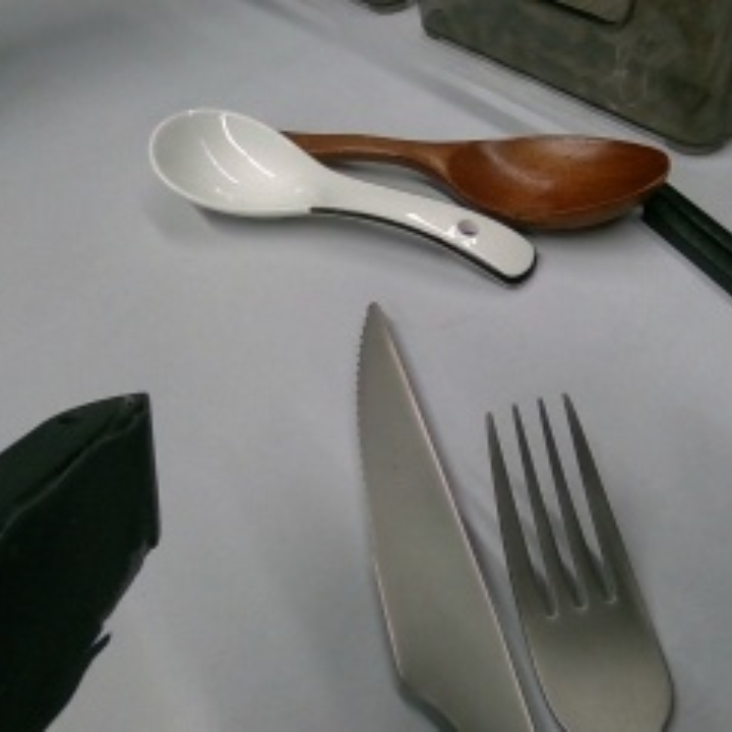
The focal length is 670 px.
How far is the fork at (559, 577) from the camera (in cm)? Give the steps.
Real size ~ 2.3 cm
Endpoints: (518, 592), (627, 554)
Size in the image = sqrt((627 - 518)**2 + (592 - 554)**2) = 115 px
Distance = focal length * real size / size in the image = 670 * 2.3 / 115 = 13.4 cm
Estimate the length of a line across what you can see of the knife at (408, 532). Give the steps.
Real size ~ 1.9 cm
Endpoints: (374, 544), (458, 515)
Size in the image = sqrt((458 - 374)**2 + (544 - 515)**2) = 89 px
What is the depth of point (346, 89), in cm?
26.9
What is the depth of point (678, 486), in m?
0.141
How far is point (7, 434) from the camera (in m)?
0.176
